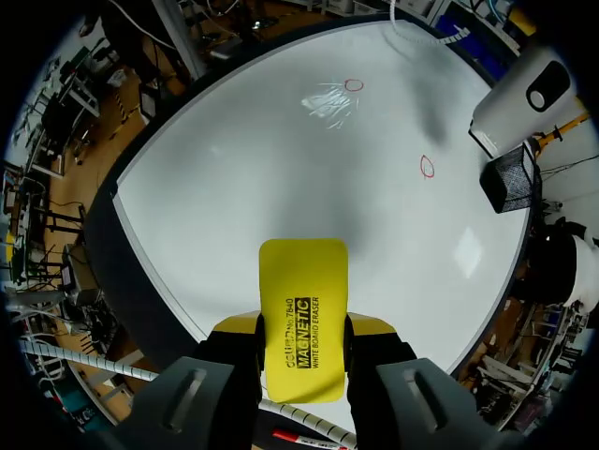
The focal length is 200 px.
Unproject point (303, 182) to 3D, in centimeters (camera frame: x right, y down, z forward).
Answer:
(-0.1, -5.0, 20.8)

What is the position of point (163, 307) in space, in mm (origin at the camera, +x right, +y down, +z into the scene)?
(-177, 98, 187)

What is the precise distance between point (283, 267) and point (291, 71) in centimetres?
28.5

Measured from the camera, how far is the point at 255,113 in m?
0.22

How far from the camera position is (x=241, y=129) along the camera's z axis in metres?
0.21

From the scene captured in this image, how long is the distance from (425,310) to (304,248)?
20.0 centimetres

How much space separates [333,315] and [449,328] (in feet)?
0.77

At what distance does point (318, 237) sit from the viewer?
8.00 inches

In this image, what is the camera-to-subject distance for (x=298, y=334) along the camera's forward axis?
0.09 meters

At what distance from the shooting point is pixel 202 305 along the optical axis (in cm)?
19.0

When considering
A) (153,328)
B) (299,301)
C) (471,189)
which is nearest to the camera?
(299,301)

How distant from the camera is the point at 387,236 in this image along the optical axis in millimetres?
204

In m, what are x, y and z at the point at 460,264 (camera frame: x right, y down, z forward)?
(0.213, 0.048, 0.203)

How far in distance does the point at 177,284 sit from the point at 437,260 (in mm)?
316

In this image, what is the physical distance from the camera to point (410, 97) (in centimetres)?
22.8

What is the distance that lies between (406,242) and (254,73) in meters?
0.32

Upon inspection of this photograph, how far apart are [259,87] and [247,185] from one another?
15.2 cm

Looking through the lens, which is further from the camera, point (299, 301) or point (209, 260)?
point (209, 260)

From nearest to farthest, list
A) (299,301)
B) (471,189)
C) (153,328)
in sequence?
(299,301) < (153,328) < (471,189)

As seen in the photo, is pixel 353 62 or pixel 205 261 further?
pixel 353 62

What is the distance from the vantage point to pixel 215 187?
0.670 ft

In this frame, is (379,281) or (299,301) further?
(379,281)

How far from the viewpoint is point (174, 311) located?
0.19 meters
